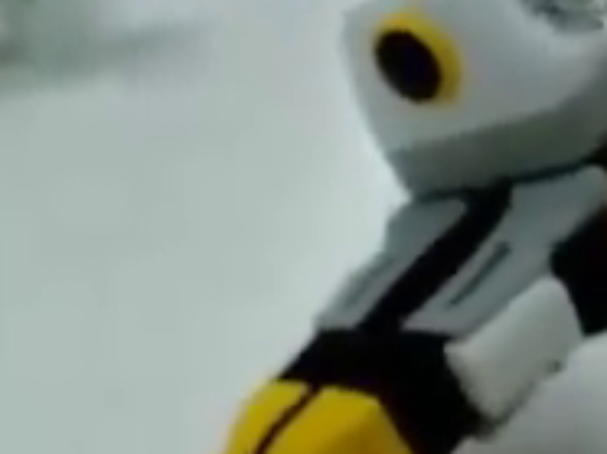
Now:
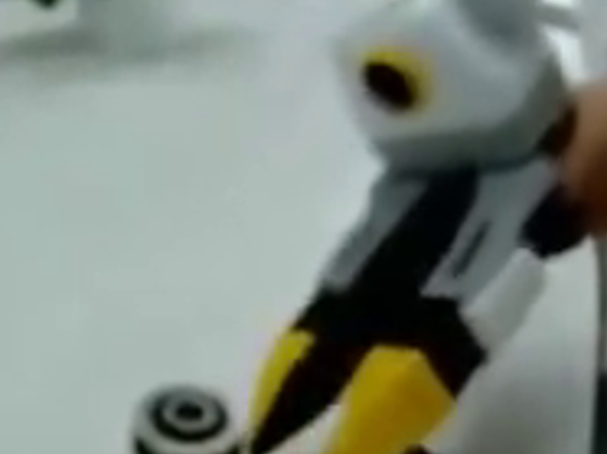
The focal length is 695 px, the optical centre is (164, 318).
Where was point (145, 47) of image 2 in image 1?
[77, 52]
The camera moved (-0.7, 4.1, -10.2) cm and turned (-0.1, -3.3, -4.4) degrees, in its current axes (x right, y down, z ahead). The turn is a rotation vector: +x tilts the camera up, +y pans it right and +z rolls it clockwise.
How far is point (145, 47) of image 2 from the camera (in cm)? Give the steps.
Match in image 1: (77, 52)
Lens distortion: too large to triangulate
Depth ≈ 87.1 cm
